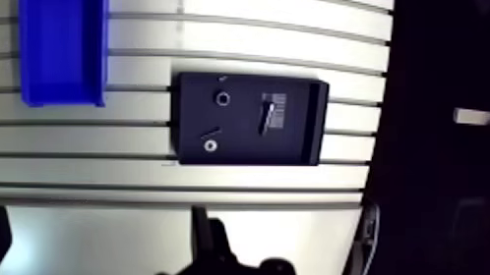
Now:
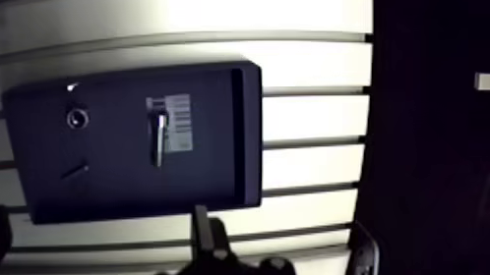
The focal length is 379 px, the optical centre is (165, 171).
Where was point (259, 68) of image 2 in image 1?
[328, 85]
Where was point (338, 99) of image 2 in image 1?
[363, 108]
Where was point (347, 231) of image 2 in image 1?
[361, 194]
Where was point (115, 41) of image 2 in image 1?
[246, 56]
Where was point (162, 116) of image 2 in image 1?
[272, 105]
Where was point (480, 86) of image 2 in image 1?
[458, 119]
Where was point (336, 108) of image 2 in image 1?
[361, 113]
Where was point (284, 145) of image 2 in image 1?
[333, 132]
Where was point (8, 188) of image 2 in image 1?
[160, 140]
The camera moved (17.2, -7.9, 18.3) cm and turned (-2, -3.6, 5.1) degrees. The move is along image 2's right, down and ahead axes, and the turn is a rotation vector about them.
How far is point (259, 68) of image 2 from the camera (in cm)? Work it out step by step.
Match in image 1: (328, 85)
Lens distortion: too large to triangulate
Estimated depth ≈ 27.9 cm
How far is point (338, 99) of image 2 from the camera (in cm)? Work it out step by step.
Match in image 1: (363, 108)
Lens distortion: too large to triangulate
Estimated depth ≈ 32.0 cm
